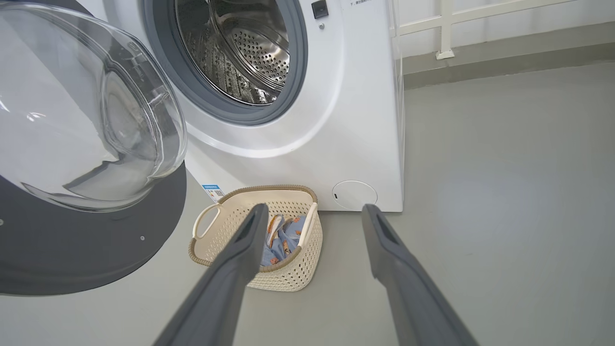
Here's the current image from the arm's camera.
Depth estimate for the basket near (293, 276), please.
439 millimetres
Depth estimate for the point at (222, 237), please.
609 millimetres
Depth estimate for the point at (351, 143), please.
472 millimetres
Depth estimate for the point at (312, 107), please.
459 millimetres
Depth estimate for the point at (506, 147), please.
645 millimetres
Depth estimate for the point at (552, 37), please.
905 millimetres
